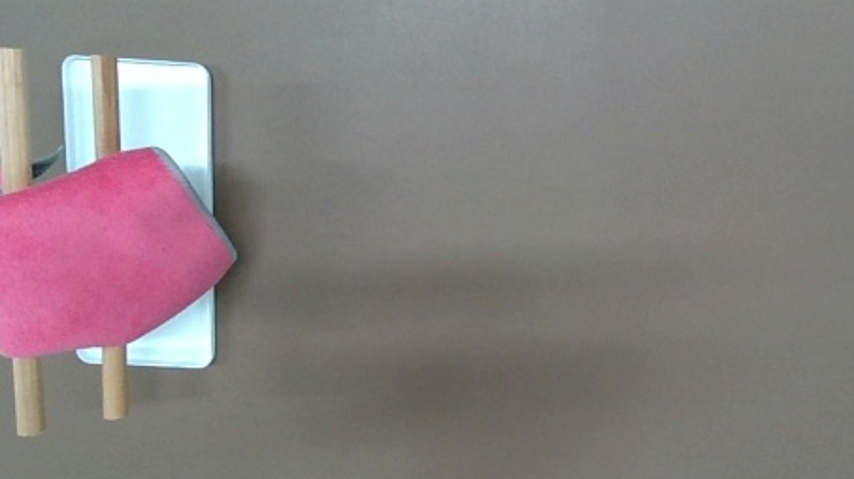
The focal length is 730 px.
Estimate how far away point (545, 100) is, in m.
0.563
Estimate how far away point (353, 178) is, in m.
0.568
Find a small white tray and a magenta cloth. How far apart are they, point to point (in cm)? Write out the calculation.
Small white tray: pixel (163, 95), depth ≈ 54.7 cm
Magenta cloth: pixel (87, 259), depth ≈ 44.5 cm
Offset across the image ≈ 12.0 cm
Depth offset = 54.7 - 44.5 = 10.2 cm
Straight-line distance = sqrt(offset across the image^2 + depth offset^2) = sqrt(12.0^2 + 10.2^2) = 15.7 cm
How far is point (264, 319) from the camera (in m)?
0.586
